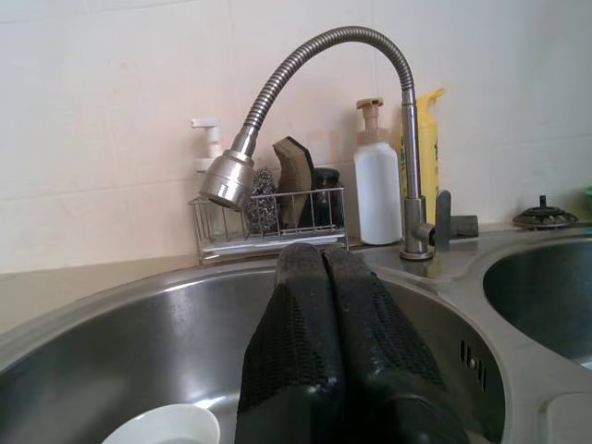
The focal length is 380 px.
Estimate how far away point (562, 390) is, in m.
0.199
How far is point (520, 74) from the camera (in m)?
0.508
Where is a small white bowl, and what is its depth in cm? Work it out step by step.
Pixel: (166, 427)
Edge pixels: (123, 423), (218, 423)
Size in pixels = 218 − 123 = 95 px
True size ≈ 9.2 cm
Distance = focal length × true size / size in pixels = 380 × 9.2 / 95 = 36.8 cm
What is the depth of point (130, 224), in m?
0.549
